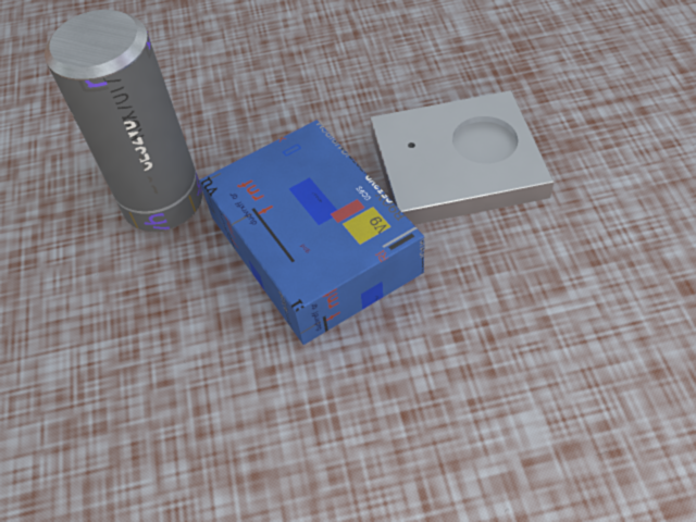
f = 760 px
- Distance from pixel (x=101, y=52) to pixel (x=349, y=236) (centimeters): 16
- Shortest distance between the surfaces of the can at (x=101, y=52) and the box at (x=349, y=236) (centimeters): 1
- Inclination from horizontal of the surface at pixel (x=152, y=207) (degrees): 90
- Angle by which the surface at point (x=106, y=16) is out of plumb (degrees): 90
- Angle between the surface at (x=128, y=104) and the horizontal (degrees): 90
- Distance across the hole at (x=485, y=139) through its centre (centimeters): 4
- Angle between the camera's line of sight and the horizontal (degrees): 55
